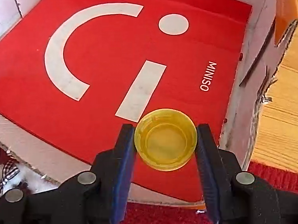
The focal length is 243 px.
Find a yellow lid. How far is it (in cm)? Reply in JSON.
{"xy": [166, 143], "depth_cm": 11.7}
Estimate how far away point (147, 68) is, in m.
0.208
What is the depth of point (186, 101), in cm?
18.9
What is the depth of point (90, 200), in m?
0.070
